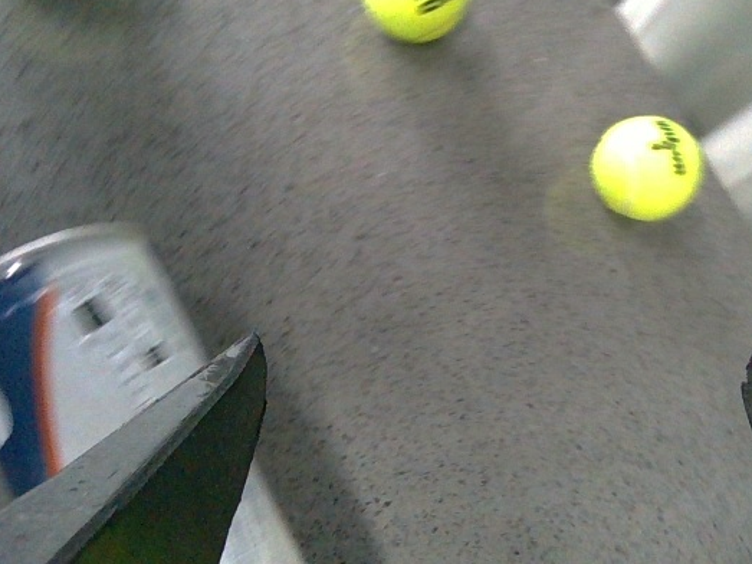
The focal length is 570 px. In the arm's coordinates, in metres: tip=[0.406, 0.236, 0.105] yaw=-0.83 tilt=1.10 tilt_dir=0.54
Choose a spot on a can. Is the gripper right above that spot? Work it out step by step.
Can: at (94, 340)
Where the gripper would land: (301, 484)
Offset right in the picture ≈ -0.089 m
Offset up in the picture ≈ 0.035 m
Picture right, in the arm's axes = (cos(yaw), sin(yaw)) = (cos(-0.83), sin(-0.83)) = (0.675, -0.738)
Picture up, in the arm's axes = (-sin(yaw), cos(yaw)) = (0.738, 0.675)
Move = offset right × picture right + offset up × picture up = -0.089 × (0.675, -0.738) + 0.035 × (0.738, 0.675) = (-0.034, 0.089) m
New position = tip + move = (0.406, 0.236) + (-0.034, 0.089) = (0.372, 0.325) m
Length of the move = √((-0.034)² + 0.089²) = 0.095 m
Lined up (within 0.02 m)? 0.095 ≥ 0.02, so no
